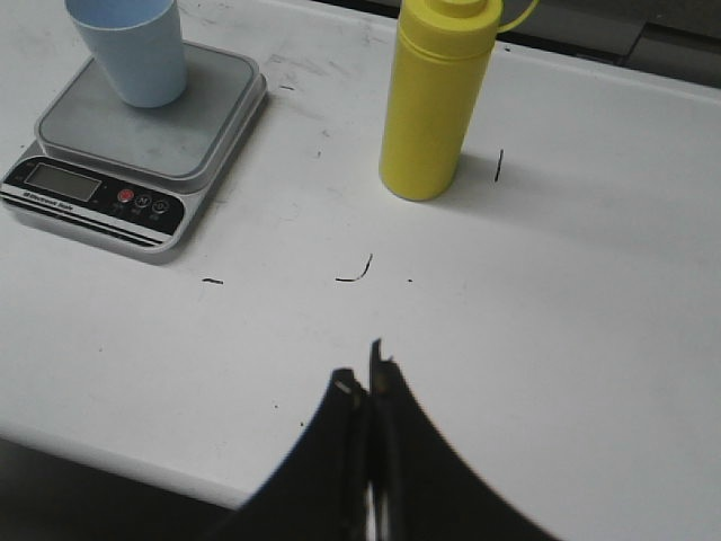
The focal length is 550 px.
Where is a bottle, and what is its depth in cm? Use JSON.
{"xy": [446, 36], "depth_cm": 32.1}
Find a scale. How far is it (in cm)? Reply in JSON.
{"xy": [118, 177], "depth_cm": 43.1}
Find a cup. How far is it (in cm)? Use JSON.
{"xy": [133, 38], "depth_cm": 37.7}
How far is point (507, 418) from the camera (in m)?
0.37
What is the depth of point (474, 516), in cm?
6.4
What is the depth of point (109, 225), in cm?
40.9
